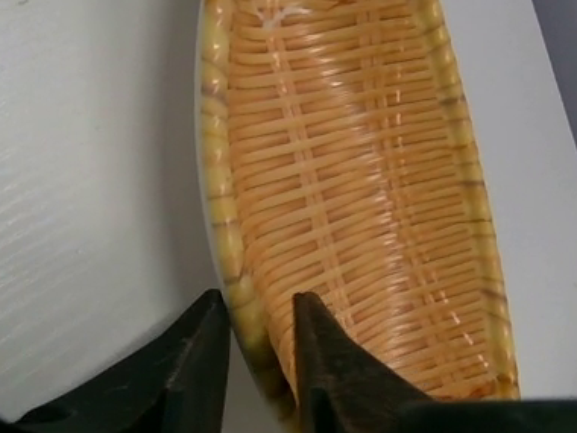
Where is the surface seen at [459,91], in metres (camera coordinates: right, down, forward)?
(0.051, -0.037, 0.180)

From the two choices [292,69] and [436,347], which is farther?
[436,347]

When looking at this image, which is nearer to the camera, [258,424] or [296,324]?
[296,324]

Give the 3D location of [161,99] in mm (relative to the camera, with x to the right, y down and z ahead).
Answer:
(-32, -30, 152)

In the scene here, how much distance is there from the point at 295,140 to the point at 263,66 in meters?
0.021

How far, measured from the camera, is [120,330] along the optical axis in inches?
5.50

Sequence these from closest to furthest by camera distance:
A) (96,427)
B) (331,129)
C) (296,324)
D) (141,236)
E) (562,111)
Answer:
(96,427) < (296,324) < (141,236) < (331,129) < (562,111)

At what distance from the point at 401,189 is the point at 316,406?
110mm

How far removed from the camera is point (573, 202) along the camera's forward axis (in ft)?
0.981

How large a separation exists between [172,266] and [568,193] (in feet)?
0.736

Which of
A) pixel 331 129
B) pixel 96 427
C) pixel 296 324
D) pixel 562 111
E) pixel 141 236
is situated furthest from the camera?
pixel 562 111

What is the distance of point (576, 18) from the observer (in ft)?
0.991

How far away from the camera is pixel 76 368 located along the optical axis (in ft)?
0.434

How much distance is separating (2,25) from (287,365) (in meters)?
0.099

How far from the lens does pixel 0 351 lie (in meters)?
0.122

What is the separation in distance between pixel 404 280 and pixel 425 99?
55 mm

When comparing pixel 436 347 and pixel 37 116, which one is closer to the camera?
pixel 37 116

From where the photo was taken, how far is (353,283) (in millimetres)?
175

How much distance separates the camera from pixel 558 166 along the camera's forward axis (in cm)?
29.0

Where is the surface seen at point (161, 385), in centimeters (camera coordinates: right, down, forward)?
(-1.8, 2.4, 8.5)

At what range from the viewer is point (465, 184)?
18.5cm

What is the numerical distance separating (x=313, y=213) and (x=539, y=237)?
15.3cm

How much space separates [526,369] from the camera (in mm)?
257
